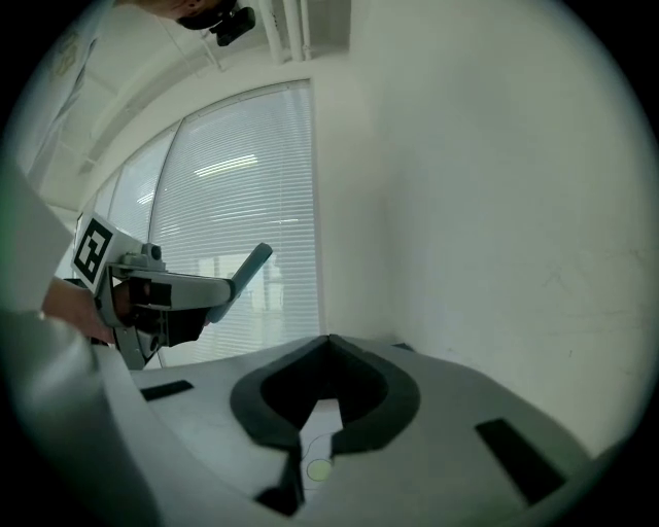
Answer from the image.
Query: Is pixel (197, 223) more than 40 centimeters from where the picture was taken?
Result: yes
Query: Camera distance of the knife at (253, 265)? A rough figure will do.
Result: 15 centimeters
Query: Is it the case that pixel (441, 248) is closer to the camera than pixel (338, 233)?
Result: yes
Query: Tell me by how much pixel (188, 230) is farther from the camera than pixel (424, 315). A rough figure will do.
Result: 26 centimeters
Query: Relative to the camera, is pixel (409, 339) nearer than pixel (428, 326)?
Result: no
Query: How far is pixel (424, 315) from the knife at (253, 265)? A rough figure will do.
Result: 40 centimeters
